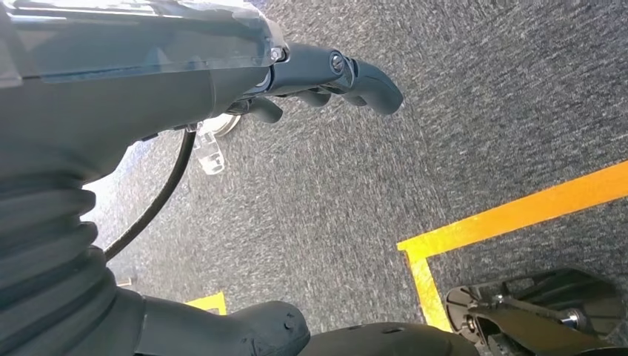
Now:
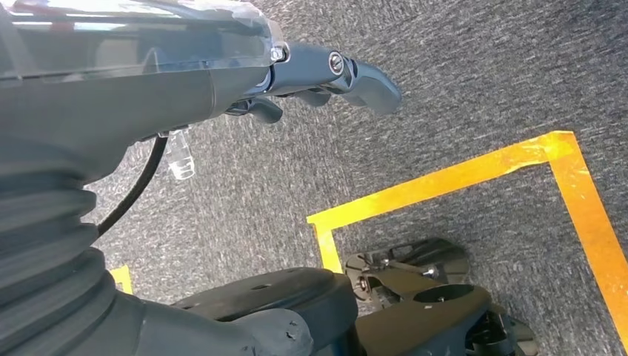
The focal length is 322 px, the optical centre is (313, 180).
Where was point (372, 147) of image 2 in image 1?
[469, 161]
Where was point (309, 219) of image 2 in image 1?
[400, 246]
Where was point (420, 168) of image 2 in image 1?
[534, 182]
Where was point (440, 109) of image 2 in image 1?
[556, 109]
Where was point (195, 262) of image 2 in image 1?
[283, 290]
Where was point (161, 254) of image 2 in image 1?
[252, 282]
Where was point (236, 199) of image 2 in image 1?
[321, 225]
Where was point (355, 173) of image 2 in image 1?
[451, 192]
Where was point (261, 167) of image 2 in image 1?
[345, 191]
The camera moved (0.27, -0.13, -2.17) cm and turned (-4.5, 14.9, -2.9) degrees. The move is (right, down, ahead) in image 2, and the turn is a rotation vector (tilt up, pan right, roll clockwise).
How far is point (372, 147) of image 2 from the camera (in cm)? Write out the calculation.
Match in image 1: (469, 161)
Lens distortion: small
Without the rotation = (469, 161) rotated by (4.5, -14.9, 2.9) degrees = (377, 143)
Disparity in x = 377 - 372 = 5 px, too small to triangulate
Estimated depth: about 36.2 cm
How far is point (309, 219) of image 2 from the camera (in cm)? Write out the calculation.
Match in image 1: (400, 246)
Lens distortion: small
Without the rotation = (400, 246) rotated by (4.5, -14.9, 2.9) degrees = (311, 220)
Disparity in x = 311 - 309 = 2 px, too small to triangulate
Estimated depth: about 40.2 cm
